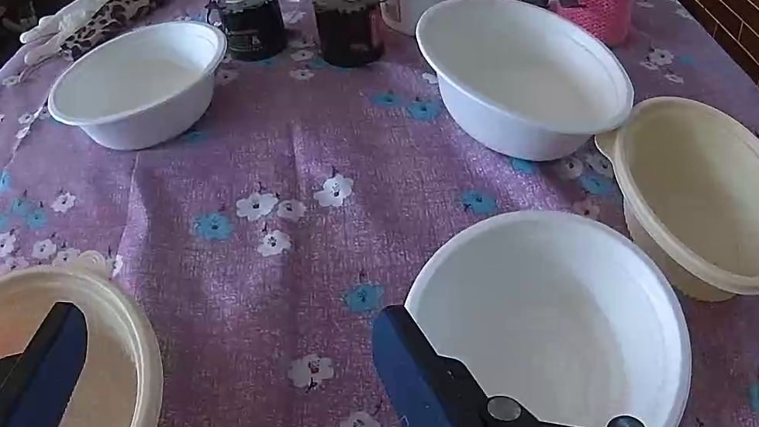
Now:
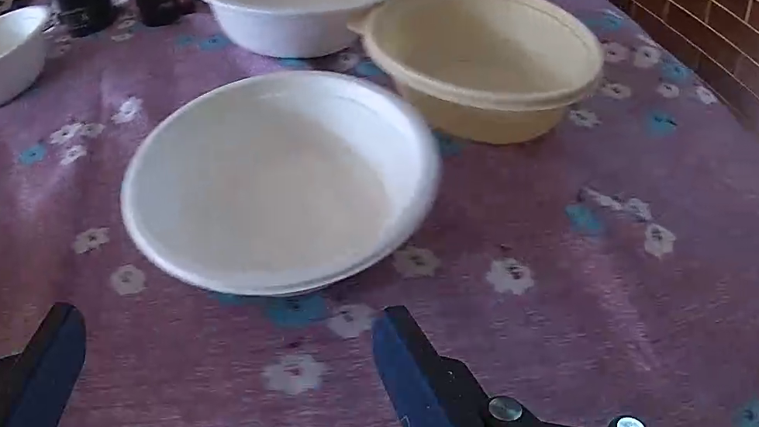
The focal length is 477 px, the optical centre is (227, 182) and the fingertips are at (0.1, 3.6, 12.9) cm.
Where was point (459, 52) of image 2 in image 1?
[677, 181]
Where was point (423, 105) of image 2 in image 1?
[668, 271]
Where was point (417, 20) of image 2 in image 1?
[644, 137]
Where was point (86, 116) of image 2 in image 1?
[279, 186]
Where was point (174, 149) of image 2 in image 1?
[444, 293]
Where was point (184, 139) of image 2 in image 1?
[453, 282]
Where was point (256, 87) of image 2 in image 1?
[524, 225]
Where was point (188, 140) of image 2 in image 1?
[455, 289]
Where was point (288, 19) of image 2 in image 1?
[541, 131]
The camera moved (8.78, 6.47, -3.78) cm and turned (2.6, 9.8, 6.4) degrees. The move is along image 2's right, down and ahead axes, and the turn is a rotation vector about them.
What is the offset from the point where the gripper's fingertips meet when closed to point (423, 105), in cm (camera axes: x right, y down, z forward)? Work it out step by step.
Same point in image 1: (668, 271)
Lens distortion: too large to triangulate
Depth ≈ 23.5 cm
Right of the camera ≈ 10.4 cm
Down from the camera ≈ -4.1 cm
Offset = (right, down, depth) − fingertips = (10.4, -4.1, 23.5) − (0.1, 3.6, 12.9) = (10.3, -7.7, 10.6) cm
Would the fingertips close on that exact spot? no
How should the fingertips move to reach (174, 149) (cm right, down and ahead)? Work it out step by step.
Same point in image 1: (444, 293)
Lens distortion: too large to triangulate
Depth ≈ 22.8 cm
Right of the camera = (x − centre x) × depth ÷ focal length = (174 − 227) × 22.8 ÷ 477 = -2.5 cm
Down from the camera = (y − centre y) × depth ÷ focal length = (149 − 182) × 22.8 ÷ 477 = -1.6 cm
Offset = (right, down, depth) − fingertips = (-2.5, -1.6, 22.8) − (0.1, 3.6, 12.9) = (-2.6, -5.2, 9.9) cm
Would the fingertips close on that exact spot? no
